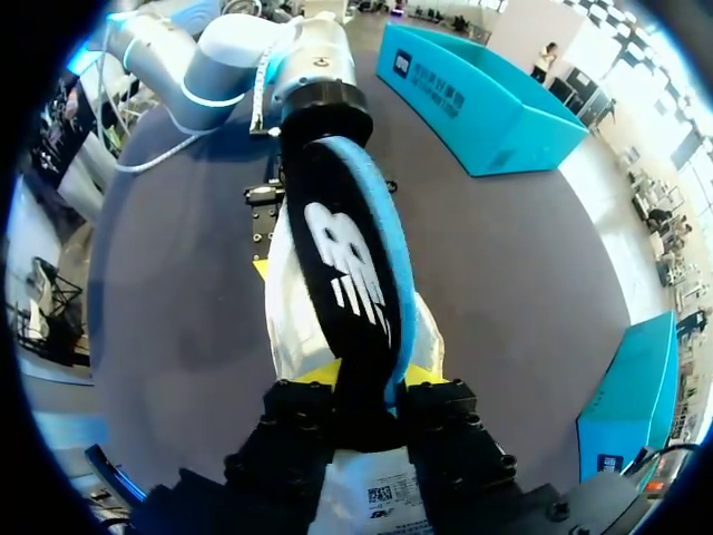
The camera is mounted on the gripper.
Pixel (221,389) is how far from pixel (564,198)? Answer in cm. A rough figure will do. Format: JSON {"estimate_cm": 62}
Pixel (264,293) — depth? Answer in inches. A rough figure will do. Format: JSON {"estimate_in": 8}
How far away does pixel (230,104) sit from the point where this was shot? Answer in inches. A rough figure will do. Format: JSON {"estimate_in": 8}
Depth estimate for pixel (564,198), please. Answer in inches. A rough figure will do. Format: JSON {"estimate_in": 14}
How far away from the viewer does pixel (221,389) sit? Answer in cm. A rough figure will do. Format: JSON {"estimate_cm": 17}
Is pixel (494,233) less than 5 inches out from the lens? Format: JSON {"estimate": false}
